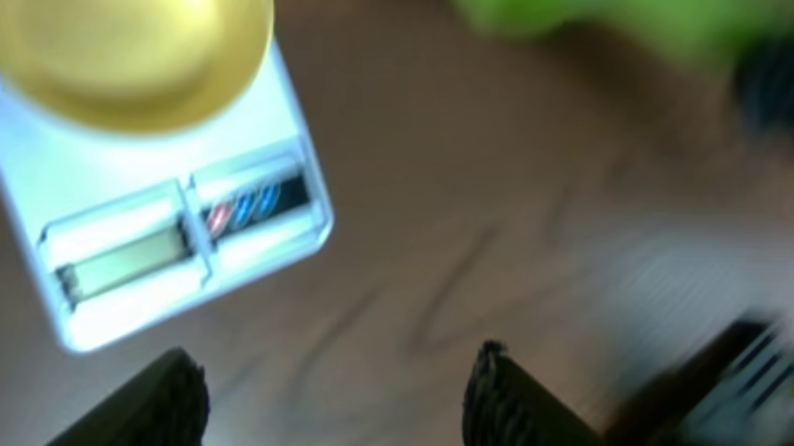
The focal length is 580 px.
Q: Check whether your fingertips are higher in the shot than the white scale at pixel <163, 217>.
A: no
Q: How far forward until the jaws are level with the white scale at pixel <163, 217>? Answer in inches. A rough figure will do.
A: 7in
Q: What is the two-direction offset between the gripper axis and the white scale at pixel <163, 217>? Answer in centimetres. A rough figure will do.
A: left 9cm, down 7cm
